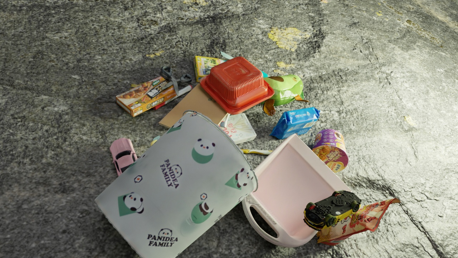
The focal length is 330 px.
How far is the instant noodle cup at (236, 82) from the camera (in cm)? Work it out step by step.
Edge pixels: (215, 101), (260, 70)
Physical span parallel to the image plane ~ 15.8 cm
Apparent span = sqrt((260 - 215)**2 + (101 - 70)**2) = 55 px
Distance = focal length * physical span / apparent span = 330 * 15.8 / 55 = 94.8 cm
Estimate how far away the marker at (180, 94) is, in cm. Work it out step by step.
Edge pixels: (153, 108), (192, 86)
Physical span parallel to the image plane ~ 13.1 cm
Apparent span = sqrt((192 - 153)**2 + (108 - 86)**2) = 45 px
Distance = focal length * physical span / apparent span = 330 * 13.1 / 45 = 96.1 cm
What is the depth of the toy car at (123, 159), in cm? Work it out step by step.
Edge pixels: (115, 140), (125, 169)
Physical span parallel to the image plane ~ 7.3 cm
Apparent span = sqrt((125 - 115)**2 + (169 - 140)**2) = 31 px
Distance = focal length * physical span / apparent span = 330 * 7.3 / 31 = 77.7 cm
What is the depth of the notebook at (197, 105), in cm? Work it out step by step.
Edge pixels: (159, 124), (200, 84)
Physical span parallel to the image plane ~ 16.1 cm
Apparent span = sqrt((200 - 159)**2 + (124 - 84)**2) = 57 px
Distance = focal length * physical span / apparent span = 330 * 16.1 / 57 = 93.2 cm
